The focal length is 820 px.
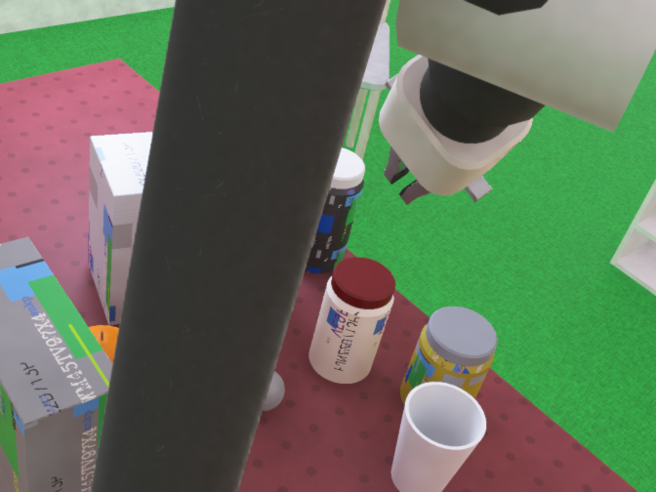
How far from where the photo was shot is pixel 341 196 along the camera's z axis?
86.7 centimetres

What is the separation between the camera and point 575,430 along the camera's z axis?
2.02 meters

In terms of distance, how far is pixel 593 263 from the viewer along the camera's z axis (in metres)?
2.57

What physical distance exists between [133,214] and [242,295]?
0.48m

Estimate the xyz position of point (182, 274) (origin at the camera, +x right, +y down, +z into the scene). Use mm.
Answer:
(-50, 10, 283)

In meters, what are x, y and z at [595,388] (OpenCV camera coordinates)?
(0.704, 0.373, 2.148)

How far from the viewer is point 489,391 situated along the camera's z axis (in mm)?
854

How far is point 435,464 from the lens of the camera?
2.258 ft

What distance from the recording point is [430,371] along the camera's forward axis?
0.76 metres

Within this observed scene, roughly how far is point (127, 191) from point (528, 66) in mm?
495

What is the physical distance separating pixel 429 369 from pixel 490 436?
0.11m

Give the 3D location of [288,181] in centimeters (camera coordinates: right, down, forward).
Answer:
(-1.3, -2.1, 26.7)

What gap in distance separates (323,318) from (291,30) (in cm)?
56.4

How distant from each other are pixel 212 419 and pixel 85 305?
558 mm

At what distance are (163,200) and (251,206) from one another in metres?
0.03

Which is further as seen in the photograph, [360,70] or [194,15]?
[360,70]

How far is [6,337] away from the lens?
1.730ft

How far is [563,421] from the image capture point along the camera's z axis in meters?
2.04

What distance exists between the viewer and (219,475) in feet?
1.12
